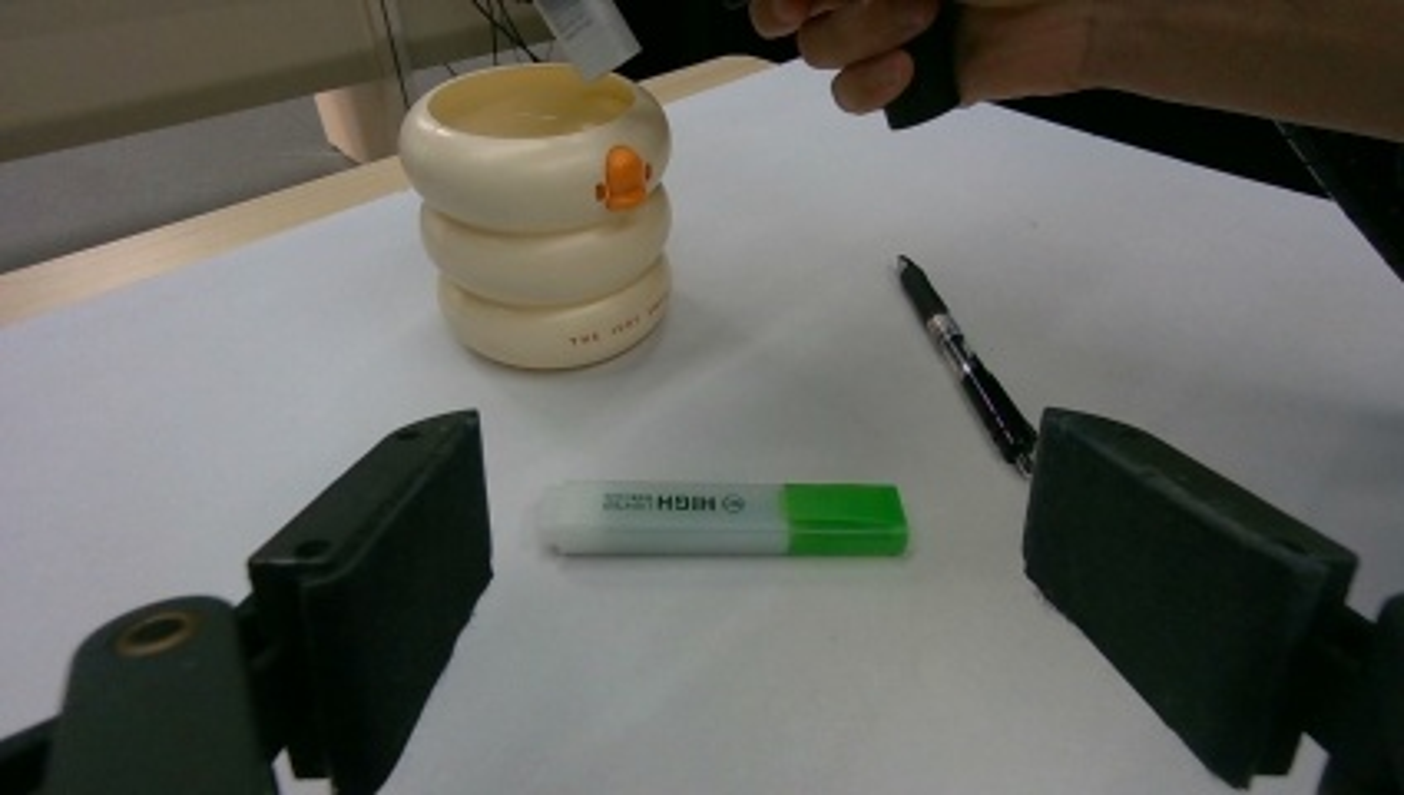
Query: Is it the green cap or the green-capped highlighter that's larger?
Result: the green-capped highlighter
Query: will need to grip the green-capped highlighter, how wide is it
Result: 0.9 in
Query: Quick check: width of the green cap?
Result: 0.9 in
